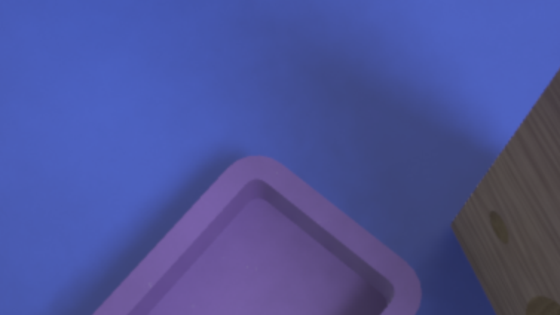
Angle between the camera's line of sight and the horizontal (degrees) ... 69
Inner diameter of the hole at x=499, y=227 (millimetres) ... 9
